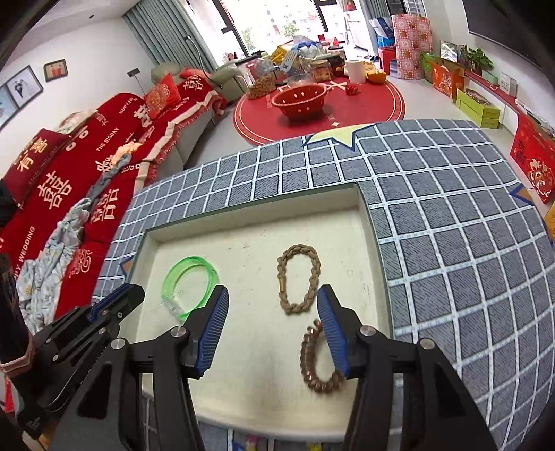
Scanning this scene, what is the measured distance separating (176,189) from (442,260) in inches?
16.71

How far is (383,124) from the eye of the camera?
0.894 ft

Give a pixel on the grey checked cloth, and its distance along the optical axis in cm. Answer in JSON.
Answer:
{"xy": [451, 226], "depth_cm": 15.9}

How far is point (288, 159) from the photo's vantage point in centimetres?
29.9

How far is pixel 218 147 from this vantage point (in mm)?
1620

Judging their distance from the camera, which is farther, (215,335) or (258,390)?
(258,390)

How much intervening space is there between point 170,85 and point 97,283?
1993 mm

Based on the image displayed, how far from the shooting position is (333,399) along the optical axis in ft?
0.409

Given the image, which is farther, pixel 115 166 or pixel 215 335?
pixel 115 166

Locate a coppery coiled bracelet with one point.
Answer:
[310,361]

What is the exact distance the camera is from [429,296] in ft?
0.457

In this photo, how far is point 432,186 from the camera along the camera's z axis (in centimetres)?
19.0

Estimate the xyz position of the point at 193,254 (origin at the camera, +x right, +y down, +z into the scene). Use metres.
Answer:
(-0.099, 0.022, 0.257)

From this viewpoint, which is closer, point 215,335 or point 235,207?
point 215,335

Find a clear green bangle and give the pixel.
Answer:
[189, 267]

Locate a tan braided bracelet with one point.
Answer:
[298, 278]

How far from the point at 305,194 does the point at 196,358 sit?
0.176 meters

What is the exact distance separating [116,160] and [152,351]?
4.873 feet

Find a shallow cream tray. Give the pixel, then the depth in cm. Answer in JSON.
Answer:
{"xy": [257, 212], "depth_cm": 22.9}

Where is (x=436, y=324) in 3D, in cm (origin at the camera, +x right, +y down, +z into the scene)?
(13.5, 7.1, 12.4)

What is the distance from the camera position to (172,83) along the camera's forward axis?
1481 mm

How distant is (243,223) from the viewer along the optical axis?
24.4 centimetres
